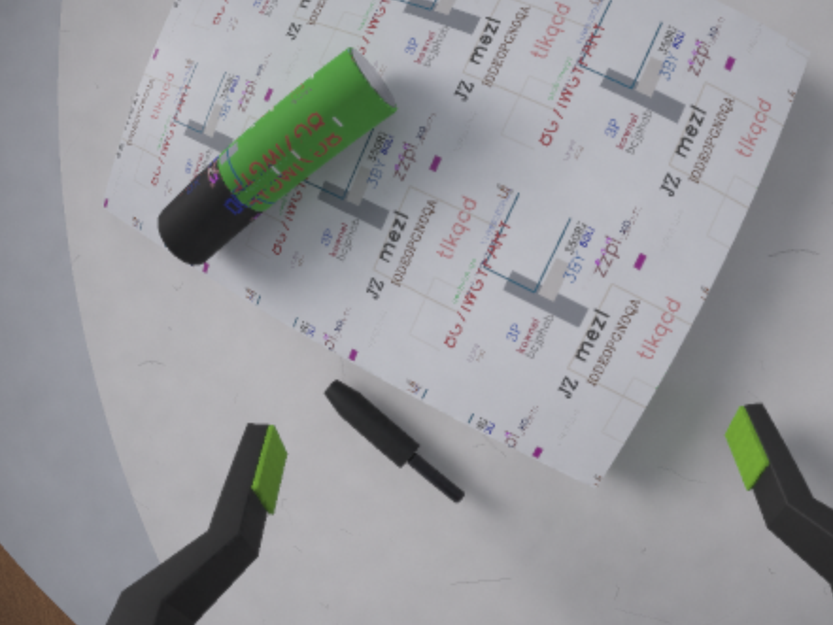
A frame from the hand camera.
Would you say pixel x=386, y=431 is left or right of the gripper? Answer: Left
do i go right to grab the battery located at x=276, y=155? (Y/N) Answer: N
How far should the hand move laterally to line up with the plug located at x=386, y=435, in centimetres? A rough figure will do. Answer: Left 3 cm
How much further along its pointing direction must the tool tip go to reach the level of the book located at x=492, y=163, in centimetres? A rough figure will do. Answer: 4 cm
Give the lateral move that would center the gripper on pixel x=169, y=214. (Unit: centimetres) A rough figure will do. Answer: Left 8 cm
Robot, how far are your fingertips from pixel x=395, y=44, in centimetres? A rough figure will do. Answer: 10 cm
